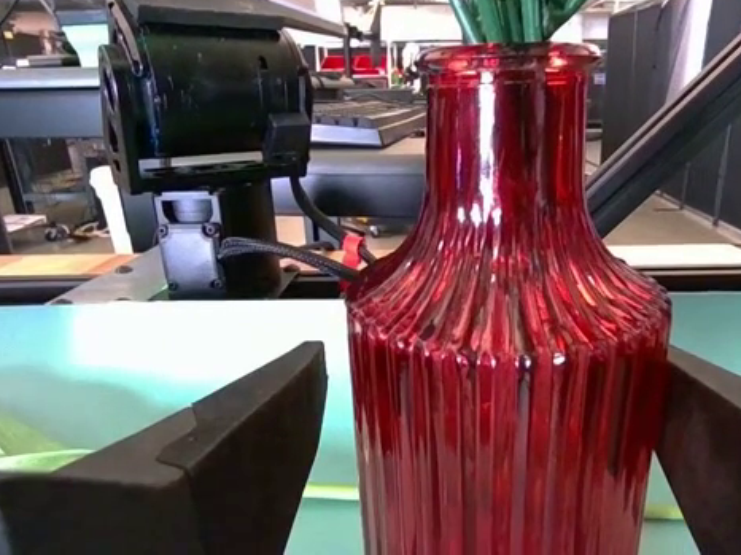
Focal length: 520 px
Would the right arm have the shorter reach to the reddish vase, if arms stood at the photo's left and right edges?
Options: no | yes
Answer: yes
Of the two upright gridlines in a rule-of-thirds overlay, which one, right or left, is closer to the reddish vase?
Options: right | left
Answer: right
